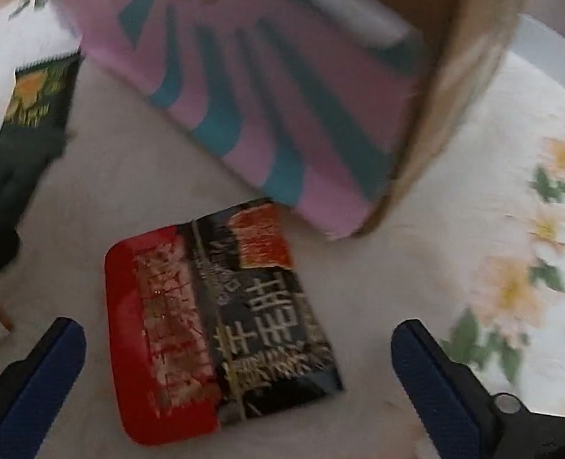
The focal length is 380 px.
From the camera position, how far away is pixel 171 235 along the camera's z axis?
0.132m

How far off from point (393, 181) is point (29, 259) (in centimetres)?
14.9

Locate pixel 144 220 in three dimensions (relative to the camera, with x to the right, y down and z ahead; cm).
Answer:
(-5.7, -0.4, 14.7)

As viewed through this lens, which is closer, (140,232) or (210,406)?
(210,406)

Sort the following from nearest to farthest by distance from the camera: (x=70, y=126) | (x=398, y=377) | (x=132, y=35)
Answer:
(x=398, y=377)
(x=132, y=35)
(x=70, y=126)

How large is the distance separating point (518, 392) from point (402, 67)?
0.120 m

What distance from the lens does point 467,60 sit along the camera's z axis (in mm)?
86

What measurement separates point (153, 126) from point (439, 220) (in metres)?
0.141

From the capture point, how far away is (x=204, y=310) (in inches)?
4.52

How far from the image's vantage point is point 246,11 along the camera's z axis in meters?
0.093

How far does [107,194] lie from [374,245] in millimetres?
116

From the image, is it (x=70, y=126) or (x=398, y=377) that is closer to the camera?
(x=398, y=377)

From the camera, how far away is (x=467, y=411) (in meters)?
0.068

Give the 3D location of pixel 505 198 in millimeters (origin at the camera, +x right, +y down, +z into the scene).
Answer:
(105, -14, 152)

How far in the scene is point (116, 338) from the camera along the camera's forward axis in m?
0.111

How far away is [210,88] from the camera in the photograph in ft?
0.463

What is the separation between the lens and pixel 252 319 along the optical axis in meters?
0.113

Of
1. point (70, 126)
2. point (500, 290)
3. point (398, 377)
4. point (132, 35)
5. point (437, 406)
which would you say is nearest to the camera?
point (437, 406)

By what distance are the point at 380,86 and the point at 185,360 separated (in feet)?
0.309

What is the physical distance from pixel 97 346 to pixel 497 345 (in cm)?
14.9

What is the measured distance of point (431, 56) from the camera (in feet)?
0.225

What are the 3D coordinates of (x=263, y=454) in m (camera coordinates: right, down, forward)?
(-0.004, 0.072, 0.104)

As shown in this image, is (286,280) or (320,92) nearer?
(320,92)
